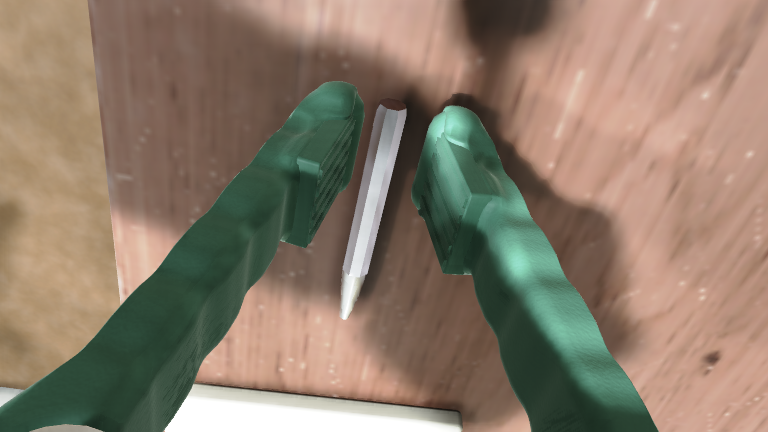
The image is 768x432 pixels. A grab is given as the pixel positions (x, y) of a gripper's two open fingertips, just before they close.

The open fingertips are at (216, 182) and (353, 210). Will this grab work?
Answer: No

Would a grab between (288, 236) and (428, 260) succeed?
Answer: Yes

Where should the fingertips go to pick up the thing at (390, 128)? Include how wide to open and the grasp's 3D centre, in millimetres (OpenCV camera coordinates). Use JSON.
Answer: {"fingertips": [[322, 209], [409, 225]], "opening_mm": 33, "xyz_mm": [-6, 0, 220]}

